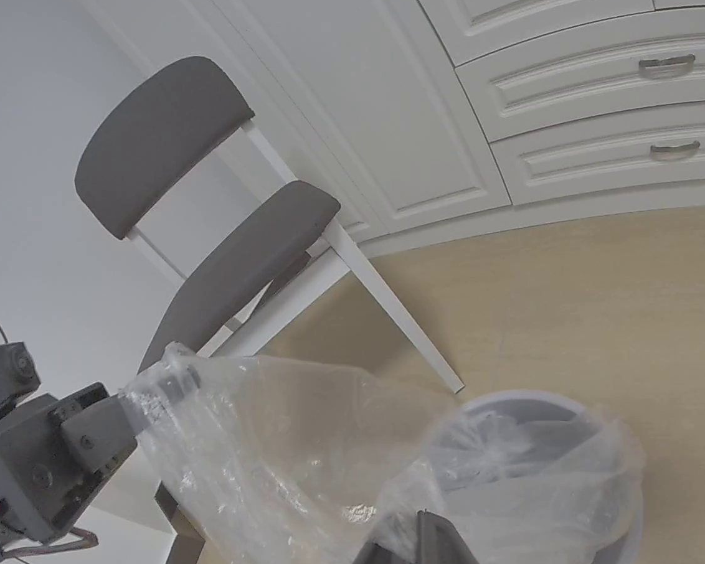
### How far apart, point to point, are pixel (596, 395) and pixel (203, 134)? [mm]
866 millimetres

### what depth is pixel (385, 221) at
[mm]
1021 millimetres

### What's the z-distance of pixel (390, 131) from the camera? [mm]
783 millimetres

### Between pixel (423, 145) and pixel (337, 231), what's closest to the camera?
Pixel (337, 231)

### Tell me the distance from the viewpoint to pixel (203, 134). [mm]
624 millimetres

